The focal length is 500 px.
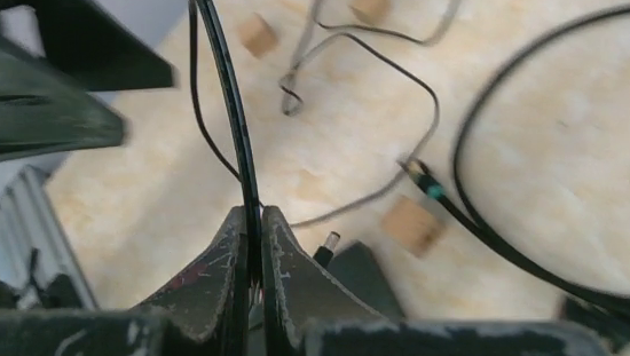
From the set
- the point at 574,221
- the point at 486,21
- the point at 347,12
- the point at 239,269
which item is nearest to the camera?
the point at 239,269

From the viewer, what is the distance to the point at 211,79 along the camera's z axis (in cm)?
55.7

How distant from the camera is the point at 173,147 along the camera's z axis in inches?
21.40

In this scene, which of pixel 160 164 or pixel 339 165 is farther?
pixel 160 164

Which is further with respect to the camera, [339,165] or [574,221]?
[339,165]

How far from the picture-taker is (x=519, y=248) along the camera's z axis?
0.350 m

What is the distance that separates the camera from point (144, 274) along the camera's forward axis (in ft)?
1.629

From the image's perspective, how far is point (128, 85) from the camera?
274 mm

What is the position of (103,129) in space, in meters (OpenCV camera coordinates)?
(-0.087, -0.020, 0.197)

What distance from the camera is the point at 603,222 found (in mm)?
333

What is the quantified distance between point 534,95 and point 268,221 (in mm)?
319

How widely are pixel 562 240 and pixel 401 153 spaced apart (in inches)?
5.22

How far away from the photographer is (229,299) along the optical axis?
8.1 cm

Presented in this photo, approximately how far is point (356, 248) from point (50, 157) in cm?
51.2

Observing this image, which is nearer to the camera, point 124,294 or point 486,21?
point 486,21

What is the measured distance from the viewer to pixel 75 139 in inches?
7.81

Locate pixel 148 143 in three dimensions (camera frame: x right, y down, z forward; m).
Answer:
(-0.196, -0.040, 0.567)

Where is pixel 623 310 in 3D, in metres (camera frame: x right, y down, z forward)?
(0.177, 0.076, 0.305)

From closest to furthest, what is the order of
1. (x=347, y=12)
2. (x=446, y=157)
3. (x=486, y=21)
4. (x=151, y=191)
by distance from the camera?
1. (x=446, y=157)
2. (x=486, y=21)
3. (x=347, y=12)
4. (x=151, y=191)

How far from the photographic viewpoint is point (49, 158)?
0.675m

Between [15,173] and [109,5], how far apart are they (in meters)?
0.276

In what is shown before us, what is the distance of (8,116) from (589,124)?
35.7 cm

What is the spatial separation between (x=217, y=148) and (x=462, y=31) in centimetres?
25.9
